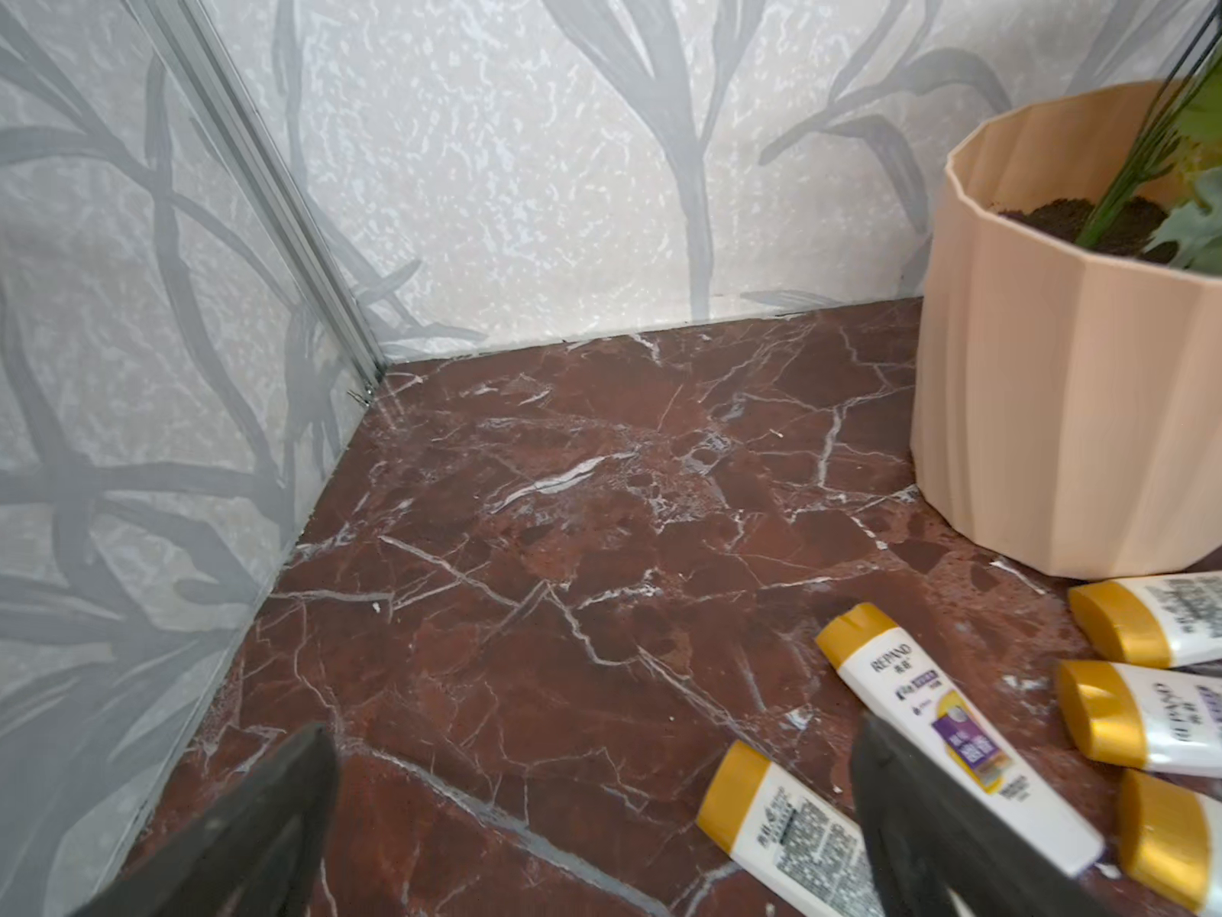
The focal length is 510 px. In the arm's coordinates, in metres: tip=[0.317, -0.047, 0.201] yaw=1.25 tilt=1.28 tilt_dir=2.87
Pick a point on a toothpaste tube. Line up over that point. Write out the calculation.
Toothpaste tube: at (1147, 717)
Spot straight below the gripper: (664, 914)
Offset right in the picture ≈ 0.218 m
Offset up in the picture ≈ 0.054 m
Picture right, in the arm's axes = (cos(yaw), sin(yaw)) = (cos(1.25), sin(1.25)) = (0.315, 0.949)
Picture up, in the arm's axes = (-sin(yaw), cos(yaw)) = (-0.949, 0.315)
Move = offset right * picture right + offset up * picture up = 0.218 * (0.315, 0.949) + 0.054 * (-0.949, 0.315) = (0.017, 0.224) m
New position = tip + move = (0.317, -0.047) + (0.017, 0.224) = (0.334, 0.177) m
Length of the move = sqrt(0.017^2 + 0.224^2) = 0.225 m
Lined up to begin with (within 0.02 m)? 0.225 >= 0.02, so no
